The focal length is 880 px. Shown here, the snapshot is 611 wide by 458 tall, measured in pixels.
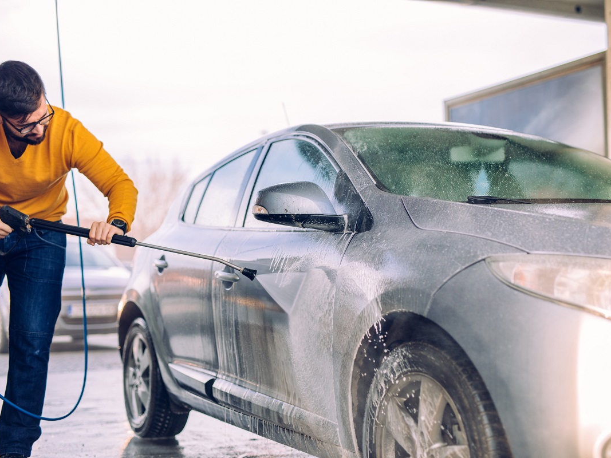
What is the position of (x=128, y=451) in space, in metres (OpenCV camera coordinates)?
(-0.95, 1.20, 4.76)

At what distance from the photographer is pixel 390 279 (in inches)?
108

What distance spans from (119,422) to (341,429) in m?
3.17

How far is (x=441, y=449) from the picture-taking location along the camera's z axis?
255 centimetres

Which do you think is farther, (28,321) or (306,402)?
(28,321)

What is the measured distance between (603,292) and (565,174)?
1511 millimetres

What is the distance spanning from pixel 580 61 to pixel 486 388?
6601 millimetres

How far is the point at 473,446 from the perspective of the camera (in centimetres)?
236

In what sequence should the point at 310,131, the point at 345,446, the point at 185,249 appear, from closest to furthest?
the point at 345,446
the point at 310,131
the point at 185,249

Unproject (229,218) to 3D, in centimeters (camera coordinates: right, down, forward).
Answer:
(-37, -5, 426)

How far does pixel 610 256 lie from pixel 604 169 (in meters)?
1.62

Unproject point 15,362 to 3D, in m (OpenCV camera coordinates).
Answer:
(-1.34, 0.62, 4.10)

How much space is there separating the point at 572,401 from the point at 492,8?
7338 millimetres

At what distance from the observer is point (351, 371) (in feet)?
9.59

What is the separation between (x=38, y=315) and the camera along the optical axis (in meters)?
4.08

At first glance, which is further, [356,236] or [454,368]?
[356,236]

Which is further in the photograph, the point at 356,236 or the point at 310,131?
the point at 310,131

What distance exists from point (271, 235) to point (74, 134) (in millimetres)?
1066

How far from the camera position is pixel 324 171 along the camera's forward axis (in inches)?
140

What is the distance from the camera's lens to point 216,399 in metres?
4.00

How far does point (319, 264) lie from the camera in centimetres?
323

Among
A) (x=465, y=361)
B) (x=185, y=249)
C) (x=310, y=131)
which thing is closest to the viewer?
(x=465, y=361)

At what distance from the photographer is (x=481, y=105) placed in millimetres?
9551
